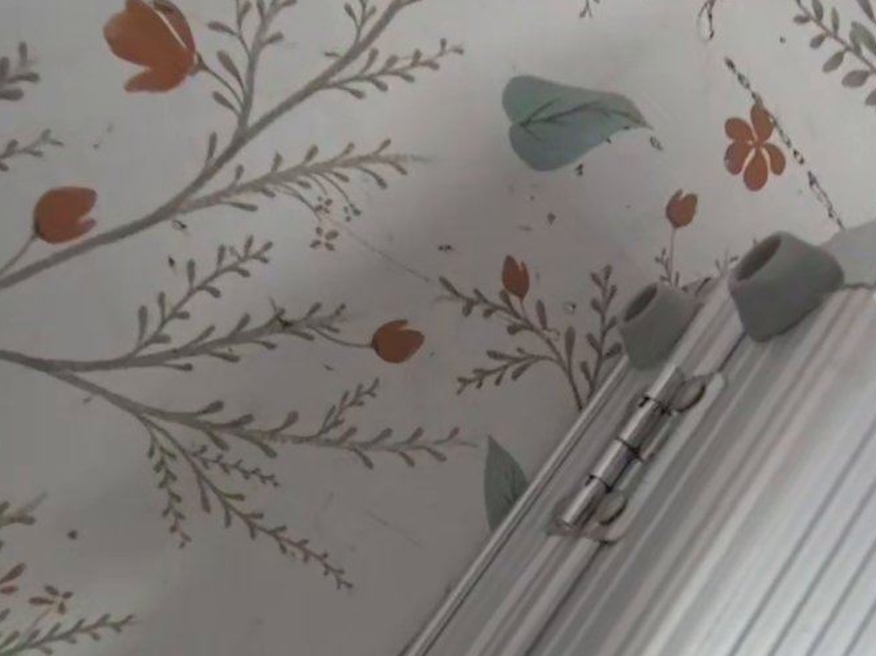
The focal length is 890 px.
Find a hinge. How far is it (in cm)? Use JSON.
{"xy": [599, 500], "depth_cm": 13.9}
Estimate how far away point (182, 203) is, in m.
0.163
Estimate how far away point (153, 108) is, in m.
0.163
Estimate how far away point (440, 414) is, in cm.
17.6
